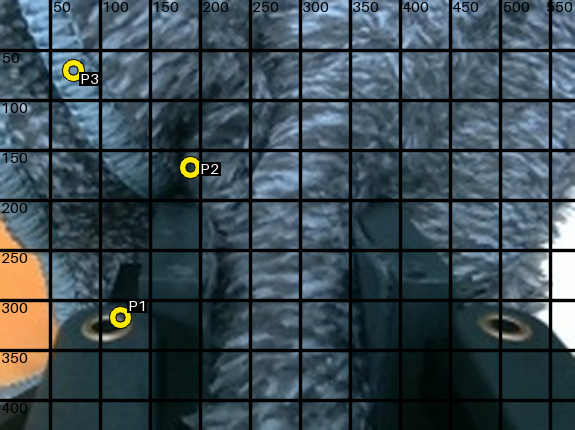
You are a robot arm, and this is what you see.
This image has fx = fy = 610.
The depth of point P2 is 9.1 cm.
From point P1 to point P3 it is 3.5 cm.
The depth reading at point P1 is 7.1 cm.
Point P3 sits 8.0 cm from the camera.
